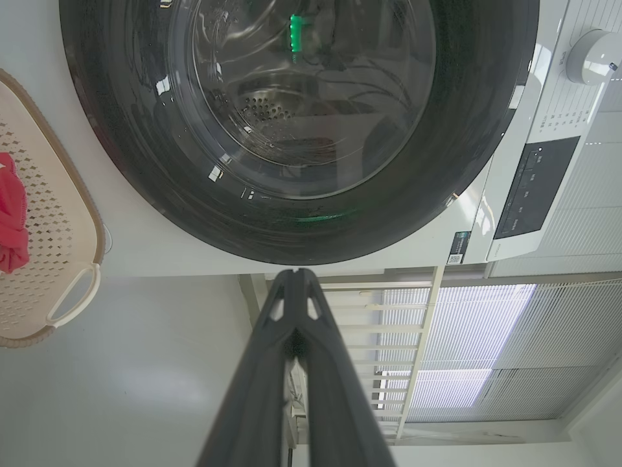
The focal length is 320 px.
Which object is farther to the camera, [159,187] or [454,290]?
[454,290]

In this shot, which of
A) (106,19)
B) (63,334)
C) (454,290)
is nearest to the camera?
(106,19)

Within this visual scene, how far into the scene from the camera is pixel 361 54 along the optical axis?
374 mm

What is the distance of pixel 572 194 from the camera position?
4.821 ft

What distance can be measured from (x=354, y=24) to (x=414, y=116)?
0.419 ft

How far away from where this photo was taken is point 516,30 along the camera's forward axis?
0.28 metres

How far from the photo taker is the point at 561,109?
1.224ft

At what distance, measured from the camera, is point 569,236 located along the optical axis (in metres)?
1.63

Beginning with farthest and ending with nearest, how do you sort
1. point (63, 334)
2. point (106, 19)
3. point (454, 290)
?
1. point (454, 290)
2. point (63, 334)
3. point (106, 19)

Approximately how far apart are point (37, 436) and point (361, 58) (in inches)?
29.19

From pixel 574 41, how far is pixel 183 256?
57.9 cm

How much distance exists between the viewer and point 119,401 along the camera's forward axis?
0.68m

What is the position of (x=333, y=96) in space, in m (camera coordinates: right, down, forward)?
(0.029, -0.177, 0.406)

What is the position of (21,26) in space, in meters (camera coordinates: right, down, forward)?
(-0.322, -0.231, 0.311)

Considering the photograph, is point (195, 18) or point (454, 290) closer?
point (195, 18)

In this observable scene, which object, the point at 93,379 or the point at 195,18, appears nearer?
the point at 195,18

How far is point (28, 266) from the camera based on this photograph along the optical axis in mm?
416

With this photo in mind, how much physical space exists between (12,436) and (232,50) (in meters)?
0.63

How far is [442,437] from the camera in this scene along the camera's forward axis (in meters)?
2.53

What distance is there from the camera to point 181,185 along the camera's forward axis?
39.6 cm

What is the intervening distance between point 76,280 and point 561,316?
242.4cm

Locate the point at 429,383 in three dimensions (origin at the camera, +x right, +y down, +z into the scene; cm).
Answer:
(88.0, 111.6, 240.4)

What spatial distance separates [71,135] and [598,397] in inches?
126.89
